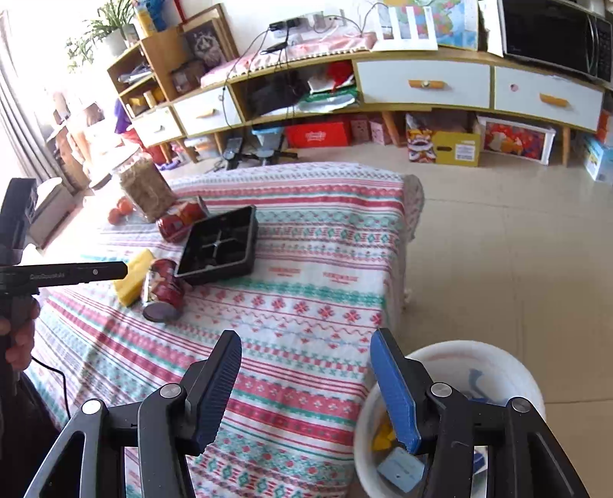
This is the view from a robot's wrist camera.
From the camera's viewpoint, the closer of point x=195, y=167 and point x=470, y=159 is point x=470, y=159.
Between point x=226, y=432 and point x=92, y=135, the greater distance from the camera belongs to point x=92, y=135.
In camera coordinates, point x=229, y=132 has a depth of 119.1 cm.
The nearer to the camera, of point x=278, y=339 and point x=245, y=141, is point x=278, y=339.
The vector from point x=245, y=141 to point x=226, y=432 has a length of 125.0 cm.
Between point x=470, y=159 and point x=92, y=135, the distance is 213.4 cm.
